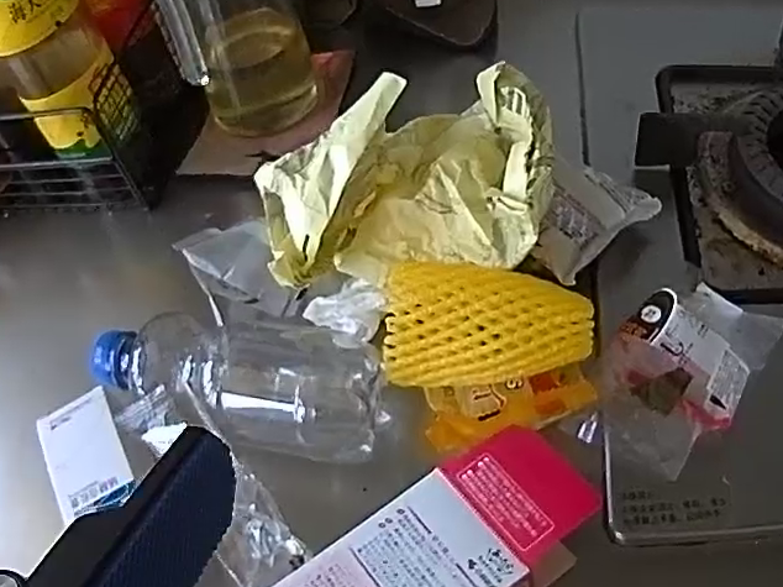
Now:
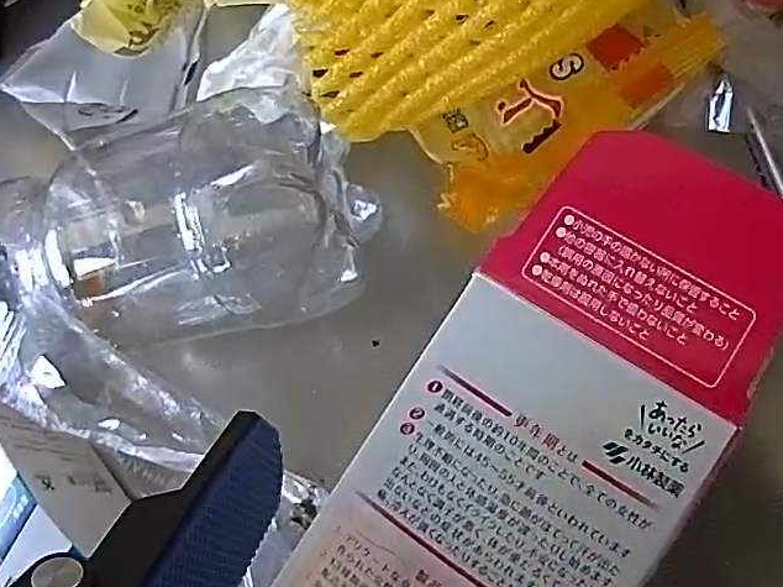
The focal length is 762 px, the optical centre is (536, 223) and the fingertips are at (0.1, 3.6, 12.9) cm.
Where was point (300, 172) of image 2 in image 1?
[361, 388]
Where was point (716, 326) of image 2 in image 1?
[534, 526]
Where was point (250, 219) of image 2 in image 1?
[327, 403]
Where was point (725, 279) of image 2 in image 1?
[547, 509]
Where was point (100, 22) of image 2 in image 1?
[282, 267]
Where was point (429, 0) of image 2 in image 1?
[455, 334]
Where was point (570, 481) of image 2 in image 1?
[447, 570]
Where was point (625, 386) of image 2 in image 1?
[485, 538]
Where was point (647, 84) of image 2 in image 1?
[551, 406]
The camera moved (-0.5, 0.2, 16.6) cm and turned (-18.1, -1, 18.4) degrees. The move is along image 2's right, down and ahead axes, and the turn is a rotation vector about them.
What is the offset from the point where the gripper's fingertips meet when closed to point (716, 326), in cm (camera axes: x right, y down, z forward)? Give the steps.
In image 1: (534, 526)
Lens distortion: large, but it has little effect on this depth
With the camera's turn undone = (534, 526) rotated by (18.1, 1, -18.4) degrees = (599, 259)
Shift in x = 599 - 716 = -117 px
Pixels from centre = 599 - 536 = 63 px
Depth = (focal length × move right - pixels from centre × move ahead) / shift = (762 × (-0.5) - 63 × 16.6) / (-117) = (-381 - 1045.8) / (-117) = -1426.8 / (-117) = 12.2 cm
Right of the camera = (x - centre x) × depth / focal length = (716 - 536) × 12.2 / 762 = 2.9 cm
Down from the camera = (y - centre y) × depth / focal length = (326 - 223) × 12.2 / 762 = 1.6 cm
Offset = (right, down, depth) - fingertips = (2.9, 1.6, 12.2) - (0.1, 3.6, 12.9) = (2.8, -2.0, -0.7) cm
If I closed now, would that point be between the fingertips? no
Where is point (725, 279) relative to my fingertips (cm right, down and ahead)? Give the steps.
In image 1: (547, 509)
Lens distortion: small
With the camera's turn undone = (547, 509) rotated by (18.1, 1, -18.4) degrees = (606, 241)
Shift in x = 606 - 725 = -119 px
Pixels from centre = 606 - 536 = 70 px
Depth = (focal length × move right - pixels from centre × move ahead) / shift = (762 × (-0.5) - 70 × 16.6) / (-119) = (-381 - 1162) / (-119) = -1543 / (-119) = 13.0 cm
Right of the camera = (x - centre x) × depth / focal length = (725 - 536) × 13.0 / 762 = 3.2 cm
Down from the camera = (y - centre y) × depth / focal length = (279 - 223) × 13.0 / 762 = 1.0 cm
Offset = (right, down, depth) - fingertips = (3.2, 1.0, 13.0) - (0.1, 3.6, 12.9) = (3.1, -2.6, 0.1) cm
If I closed now, would that point be between the fingertips? no
